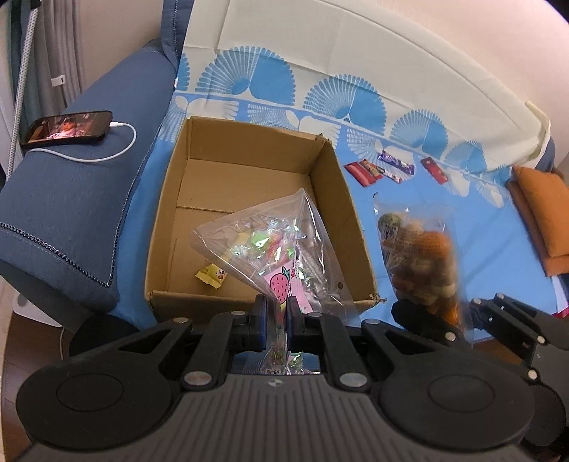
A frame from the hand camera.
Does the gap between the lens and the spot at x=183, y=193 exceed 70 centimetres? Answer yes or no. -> No
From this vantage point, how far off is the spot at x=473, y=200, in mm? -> About 771 millimetres
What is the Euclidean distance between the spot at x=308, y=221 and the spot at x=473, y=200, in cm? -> About 92.7 centimetres
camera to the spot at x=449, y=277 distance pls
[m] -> About 0.122 metres
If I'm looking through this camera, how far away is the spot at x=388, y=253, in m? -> About 0.151 metres
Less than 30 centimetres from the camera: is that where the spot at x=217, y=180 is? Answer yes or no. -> No
